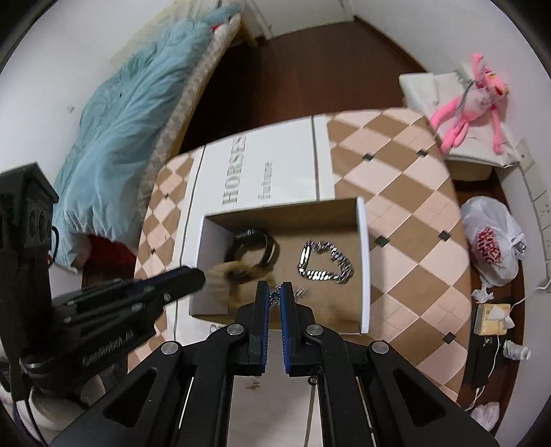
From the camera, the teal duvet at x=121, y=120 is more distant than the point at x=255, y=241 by 6.1 inches.
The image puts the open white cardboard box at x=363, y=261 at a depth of 6.3 inches.
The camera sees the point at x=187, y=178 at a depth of 15.4 inches.
